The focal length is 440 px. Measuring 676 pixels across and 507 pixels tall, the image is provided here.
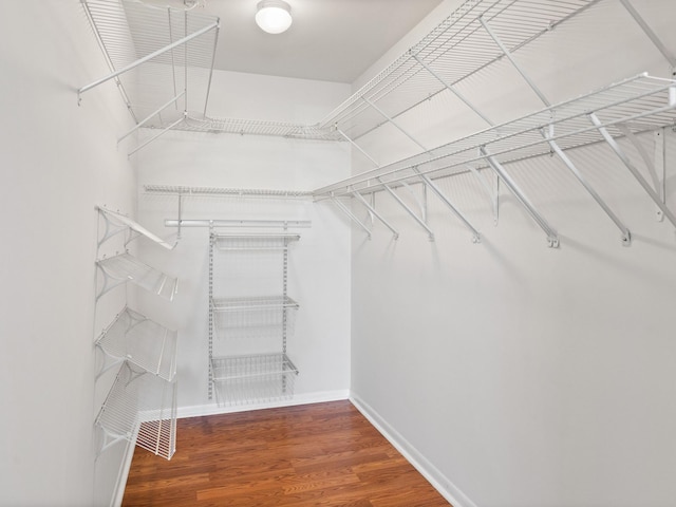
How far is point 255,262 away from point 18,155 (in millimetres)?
2464

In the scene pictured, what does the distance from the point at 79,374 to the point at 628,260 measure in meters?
1.75

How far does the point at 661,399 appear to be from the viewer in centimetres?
124

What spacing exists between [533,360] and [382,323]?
1.41 metres

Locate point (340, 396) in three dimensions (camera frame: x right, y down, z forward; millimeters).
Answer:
(22, 1173, 3582)

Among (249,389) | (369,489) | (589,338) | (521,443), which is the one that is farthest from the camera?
(249,389)

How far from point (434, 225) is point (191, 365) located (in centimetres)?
206

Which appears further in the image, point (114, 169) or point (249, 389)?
point (249, 389)

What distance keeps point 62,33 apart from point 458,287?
1.87 meters

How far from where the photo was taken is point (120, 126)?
2.20 m

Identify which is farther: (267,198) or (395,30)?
(267,198)

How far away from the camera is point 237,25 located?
8.41 feet

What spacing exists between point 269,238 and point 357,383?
1342mm

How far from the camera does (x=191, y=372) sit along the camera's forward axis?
3.22 m

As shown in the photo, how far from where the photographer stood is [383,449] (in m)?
2.74

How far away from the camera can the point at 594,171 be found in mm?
1439

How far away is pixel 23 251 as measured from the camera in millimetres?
950

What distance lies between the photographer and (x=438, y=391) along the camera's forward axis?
2.37 meters

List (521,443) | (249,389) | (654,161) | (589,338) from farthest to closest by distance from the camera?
(249,389) → (521,443) → (589,338) → (654,161)

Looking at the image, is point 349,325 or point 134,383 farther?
point 349,325

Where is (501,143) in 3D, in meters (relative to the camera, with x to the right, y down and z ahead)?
(0.59, -0.40, 1.57)

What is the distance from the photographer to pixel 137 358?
1684 mm

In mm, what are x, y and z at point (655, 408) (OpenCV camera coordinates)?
(916, 446, 1261)
